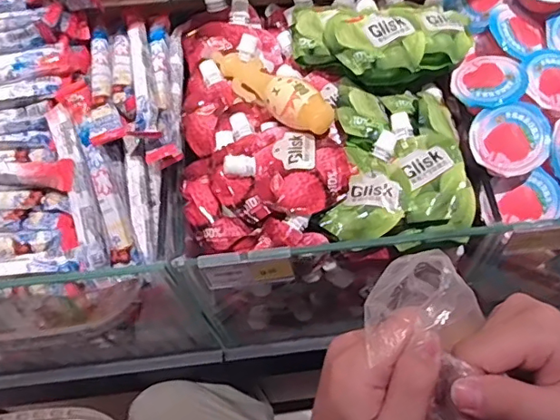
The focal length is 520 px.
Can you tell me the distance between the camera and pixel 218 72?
1.829 feet

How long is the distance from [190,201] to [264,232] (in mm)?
80

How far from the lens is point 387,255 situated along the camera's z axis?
0.506 meters

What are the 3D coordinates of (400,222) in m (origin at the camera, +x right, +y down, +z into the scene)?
(0.113, 0.012, 0.477)

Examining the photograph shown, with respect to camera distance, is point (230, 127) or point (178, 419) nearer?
point (230, 127)

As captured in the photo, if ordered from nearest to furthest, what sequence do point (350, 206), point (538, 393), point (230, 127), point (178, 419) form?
1. point (538, 393)
2. point (350, 206)
3. point (230, 127)
4. point (178, 419)

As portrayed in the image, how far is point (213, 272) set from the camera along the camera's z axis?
0.491 metres

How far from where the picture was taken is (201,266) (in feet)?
1.571

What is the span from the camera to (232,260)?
0.475 m

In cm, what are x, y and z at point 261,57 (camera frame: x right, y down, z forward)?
(-1.9, -16.9, 57.9)

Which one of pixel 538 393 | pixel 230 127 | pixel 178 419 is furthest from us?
pixel 178 419

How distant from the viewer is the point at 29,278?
49.4 cm

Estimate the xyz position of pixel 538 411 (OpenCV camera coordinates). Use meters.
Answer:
(0.123, 0.096, 0.237)

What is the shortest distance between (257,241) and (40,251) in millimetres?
207

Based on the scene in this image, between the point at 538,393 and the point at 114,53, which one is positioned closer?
the point at 538,393

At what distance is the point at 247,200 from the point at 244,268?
0.064 m

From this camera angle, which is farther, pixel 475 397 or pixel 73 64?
pixel 73 64

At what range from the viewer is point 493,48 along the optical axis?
1.795 feet

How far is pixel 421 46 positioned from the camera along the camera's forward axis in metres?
0.523

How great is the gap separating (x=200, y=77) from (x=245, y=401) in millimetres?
494

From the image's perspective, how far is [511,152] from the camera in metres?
0.484

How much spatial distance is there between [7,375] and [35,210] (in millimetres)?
323

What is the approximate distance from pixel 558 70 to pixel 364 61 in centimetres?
20.3
